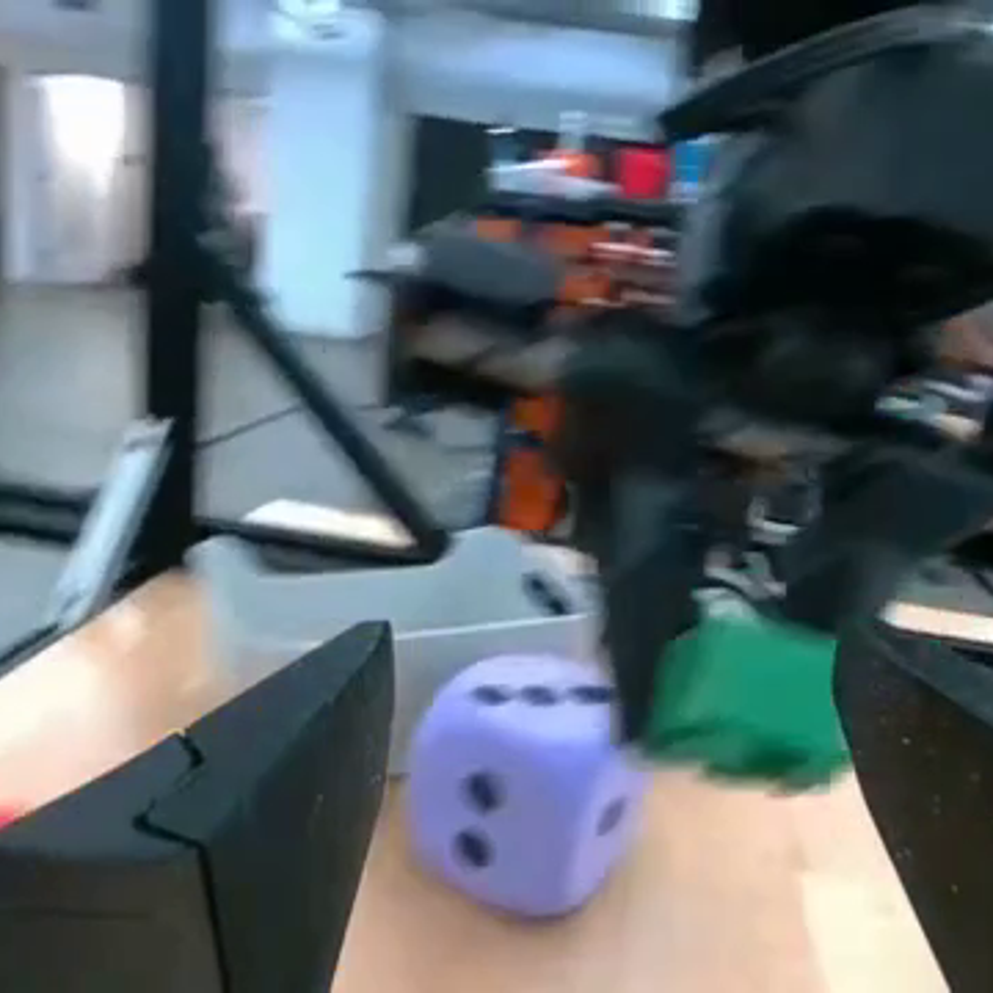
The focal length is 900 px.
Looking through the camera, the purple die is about 34cm away.
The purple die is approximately 10cm in width.
